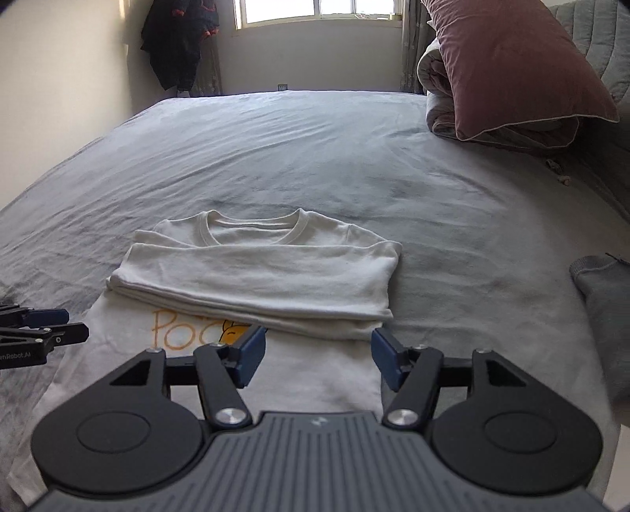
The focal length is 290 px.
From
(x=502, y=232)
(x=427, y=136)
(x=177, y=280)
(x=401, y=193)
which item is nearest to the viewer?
(x=177, y=280)

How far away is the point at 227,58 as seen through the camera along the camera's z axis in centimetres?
202.7

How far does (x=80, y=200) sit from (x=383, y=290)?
0.732 metres

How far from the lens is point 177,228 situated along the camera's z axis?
1.329 ft

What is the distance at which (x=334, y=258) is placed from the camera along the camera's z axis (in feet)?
1.092

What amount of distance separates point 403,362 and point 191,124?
1.108m

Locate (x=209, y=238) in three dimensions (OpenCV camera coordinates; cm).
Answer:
(-14.7, -3.2, 38.1)

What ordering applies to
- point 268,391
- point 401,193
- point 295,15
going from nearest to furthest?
point 268,391, point 401,193, point 295,15

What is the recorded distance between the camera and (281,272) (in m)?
0.322

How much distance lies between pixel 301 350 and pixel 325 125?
696 mm

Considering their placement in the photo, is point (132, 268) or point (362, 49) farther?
point (362, 49)

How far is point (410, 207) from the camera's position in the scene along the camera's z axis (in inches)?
16.58

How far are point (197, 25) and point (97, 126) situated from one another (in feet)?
3.564

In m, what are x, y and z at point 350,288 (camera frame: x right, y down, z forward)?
(0.033, 0.026, 0.290)

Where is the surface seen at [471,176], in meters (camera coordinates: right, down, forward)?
(0.297, -0.165, 0.495)

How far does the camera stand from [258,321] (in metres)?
0.270

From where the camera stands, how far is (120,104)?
162.8cm

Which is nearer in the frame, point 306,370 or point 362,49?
point 306,370

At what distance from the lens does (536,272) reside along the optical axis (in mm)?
302

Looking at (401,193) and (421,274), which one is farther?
(401,193)

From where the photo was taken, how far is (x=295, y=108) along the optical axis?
93.9cm

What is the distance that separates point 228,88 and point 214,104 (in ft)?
4.556

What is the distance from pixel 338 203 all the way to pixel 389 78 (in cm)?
204.5
